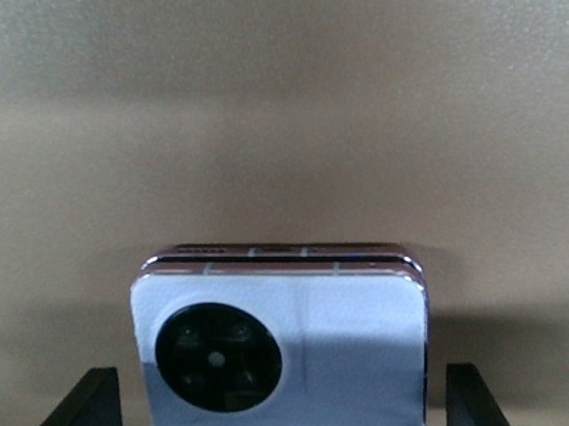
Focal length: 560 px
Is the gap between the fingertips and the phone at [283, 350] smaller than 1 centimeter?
no

